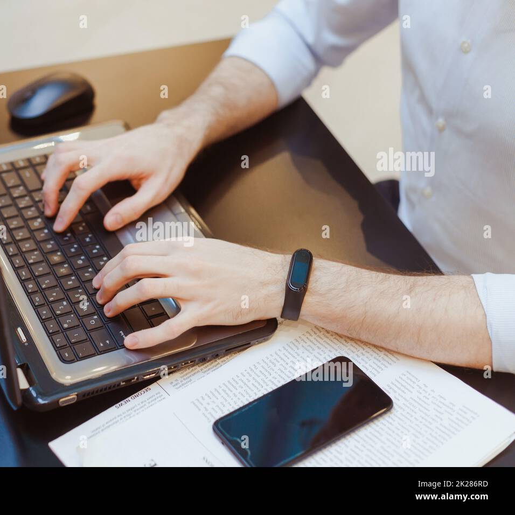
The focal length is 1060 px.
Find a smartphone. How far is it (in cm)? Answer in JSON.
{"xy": [303, 415], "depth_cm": 88.8}
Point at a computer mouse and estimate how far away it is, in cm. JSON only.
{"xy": [51, 99], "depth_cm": 117.8}
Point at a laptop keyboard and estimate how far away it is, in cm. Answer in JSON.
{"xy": [58, 263], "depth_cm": 99.8}
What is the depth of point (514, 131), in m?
1.06
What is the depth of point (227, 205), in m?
1.11
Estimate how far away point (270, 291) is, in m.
0.97
